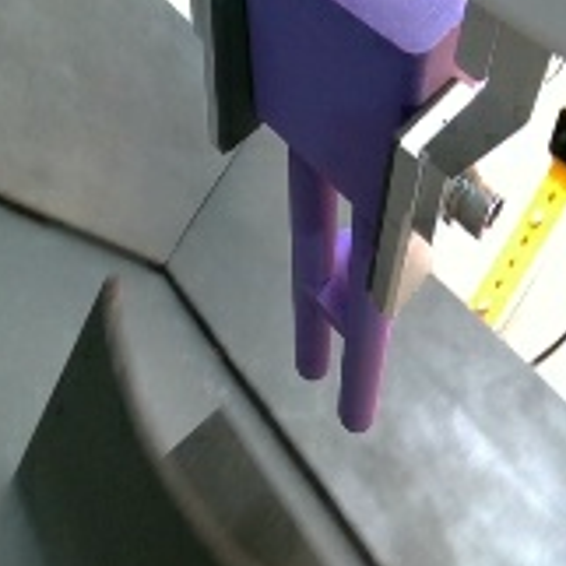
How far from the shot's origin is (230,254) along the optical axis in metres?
0.521

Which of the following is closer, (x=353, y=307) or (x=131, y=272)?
(x=353, y=307)

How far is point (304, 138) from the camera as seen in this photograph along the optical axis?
5.69 inches

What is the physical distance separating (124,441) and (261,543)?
95 millimetres

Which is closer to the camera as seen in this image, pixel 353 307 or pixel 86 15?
pixel 353 307

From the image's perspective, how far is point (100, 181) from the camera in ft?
1.498

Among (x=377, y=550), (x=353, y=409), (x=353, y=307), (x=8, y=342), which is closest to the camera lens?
(x=353, y=307)

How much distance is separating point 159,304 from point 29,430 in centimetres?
21.9

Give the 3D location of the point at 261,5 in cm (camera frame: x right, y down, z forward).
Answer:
(-0.5, -5.0, 13.2)

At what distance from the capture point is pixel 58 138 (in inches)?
16.76

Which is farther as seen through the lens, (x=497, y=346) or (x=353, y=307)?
(x=497, y=346)

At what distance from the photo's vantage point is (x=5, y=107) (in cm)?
39.2

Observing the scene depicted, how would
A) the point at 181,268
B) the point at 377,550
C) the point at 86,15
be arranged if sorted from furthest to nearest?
the point at 181,268 → the point at 86,15 → the point at 377,550

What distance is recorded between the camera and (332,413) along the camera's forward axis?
422 mm

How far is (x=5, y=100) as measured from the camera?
0.392 meters

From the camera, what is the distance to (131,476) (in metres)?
0.183

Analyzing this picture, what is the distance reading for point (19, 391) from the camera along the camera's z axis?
257 mm

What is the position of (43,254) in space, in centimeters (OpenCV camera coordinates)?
(-16.6, -1.5, 38.1)

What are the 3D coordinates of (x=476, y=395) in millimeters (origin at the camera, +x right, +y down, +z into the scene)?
(154, 67, 437)

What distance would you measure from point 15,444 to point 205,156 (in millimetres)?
375

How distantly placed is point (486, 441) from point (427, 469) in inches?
2.08

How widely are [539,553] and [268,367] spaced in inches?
8.58

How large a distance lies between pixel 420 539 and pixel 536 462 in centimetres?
10.6
